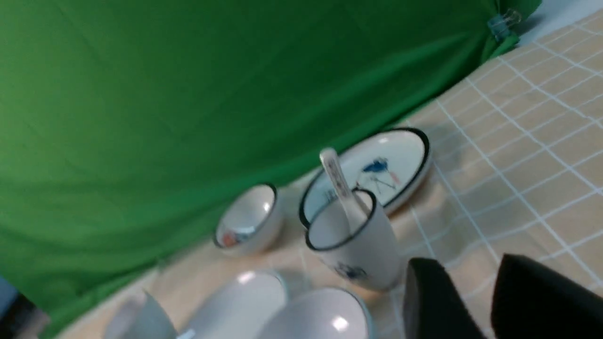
What's nearer the camera in this picture, the point at (552, 23) or the point at (476, 255)? Format: JSON

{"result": "point at (476, 255)"}

the point at (168, 36) further than 1000 mm from cam
Format: JSON

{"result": false}

Check whether the point at (548, 180) lies at a greater depth than the point at (276, 193). Format: JSON

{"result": false}

How far off is the point at (18, 193) from whoever took this picture? (in mm) Format: JSON

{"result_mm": 776}

